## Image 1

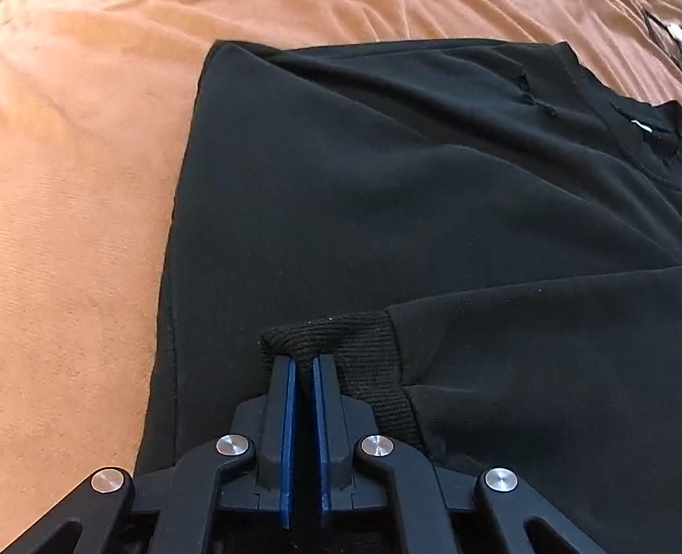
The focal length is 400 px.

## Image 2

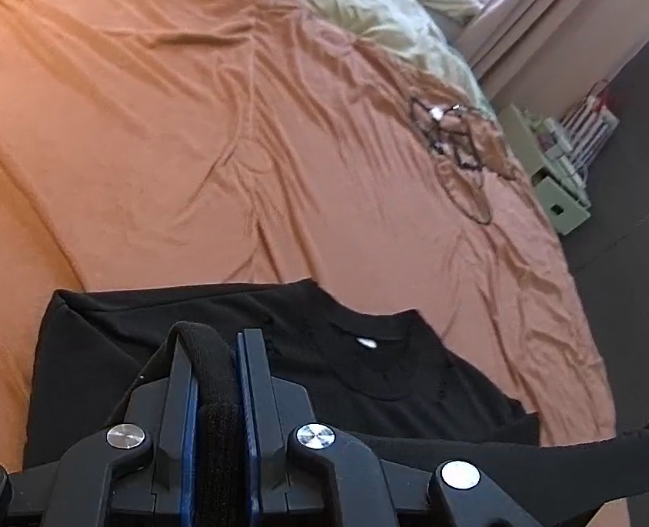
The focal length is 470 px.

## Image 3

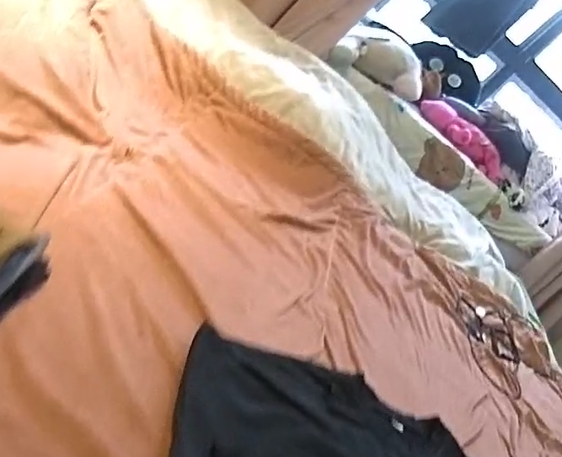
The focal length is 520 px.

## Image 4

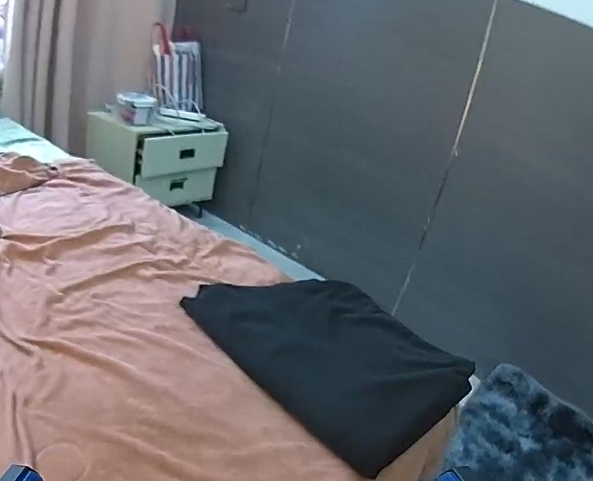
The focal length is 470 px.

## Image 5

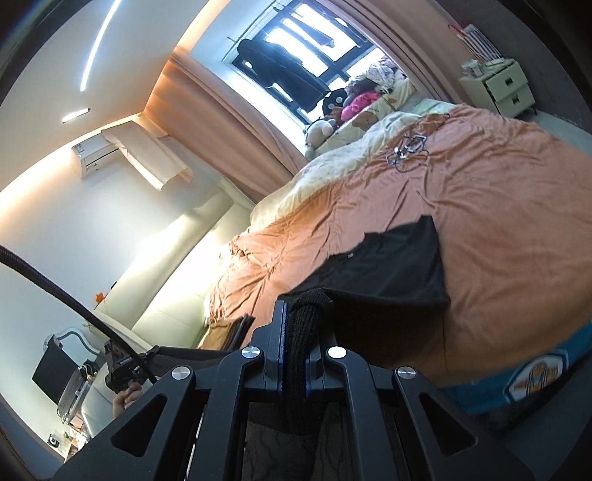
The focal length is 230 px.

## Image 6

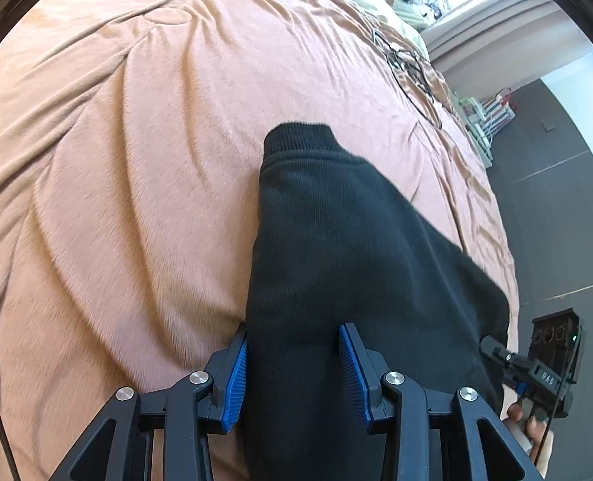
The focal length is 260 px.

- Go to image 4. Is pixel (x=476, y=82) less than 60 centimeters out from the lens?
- no
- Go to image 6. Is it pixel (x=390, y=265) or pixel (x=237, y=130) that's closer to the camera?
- pixel (x=390, y=265)
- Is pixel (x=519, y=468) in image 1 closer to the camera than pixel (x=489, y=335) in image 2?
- yes
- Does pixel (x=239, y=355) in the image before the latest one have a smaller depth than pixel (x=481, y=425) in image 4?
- yes
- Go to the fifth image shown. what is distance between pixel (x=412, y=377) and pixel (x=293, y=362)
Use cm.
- 5 centimeters
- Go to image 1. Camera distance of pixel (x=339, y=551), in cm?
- 10 centimeters
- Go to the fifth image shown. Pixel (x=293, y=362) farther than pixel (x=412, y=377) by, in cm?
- 2 centimeters
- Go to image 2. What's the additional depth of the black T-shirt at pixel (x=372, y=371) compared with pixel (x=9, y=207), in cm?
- 15 centimeters
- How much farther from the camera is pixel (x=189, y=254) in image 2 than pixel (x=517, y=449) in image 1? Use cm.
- 27 centimeters
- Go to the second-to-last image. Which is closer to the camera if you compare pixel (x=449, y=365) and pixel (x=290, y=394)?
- pixel (x=290, y=394)
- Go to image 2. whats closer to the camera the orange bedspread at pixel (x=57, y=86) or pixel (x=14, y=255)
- pixel (x=14, y=255)
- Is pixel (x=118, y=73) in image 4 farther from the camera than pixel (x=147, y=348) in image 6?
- yes
